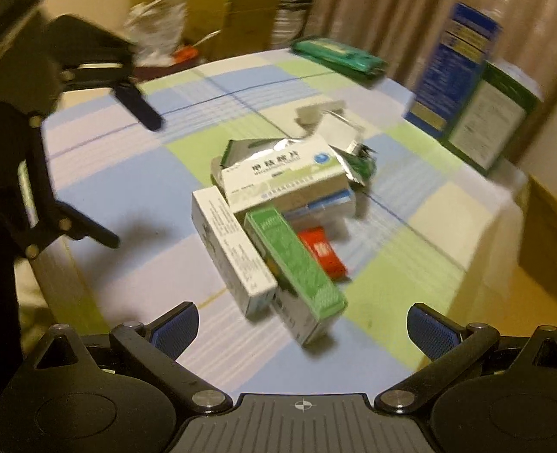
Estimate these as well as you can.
From the viewpoint of this photo, the table at pixel (105, 197) is 32.6 cm away.
The distance of the table at pixel (105, 197) from the flat green packet at pixel (338, 55) is about 59.0 cm.
The estimated depth of the flat green packet at pixel (338, 55) from the camera is 66.0 cm.
From where the picture was taken, the point at (439, 55) is about 48.1 cm away.
The range from the camera to the point at (374, 194) is 42.2 cm.
In the real scene, the point at (439, 55) and the point at (213, 67) are separated by 44.2 cm, point to point.
The image puts the point at (309, 355) at a depth of 26.0 cm.
The point at (213, 67) appears at a camera distance of 59.1 cm.
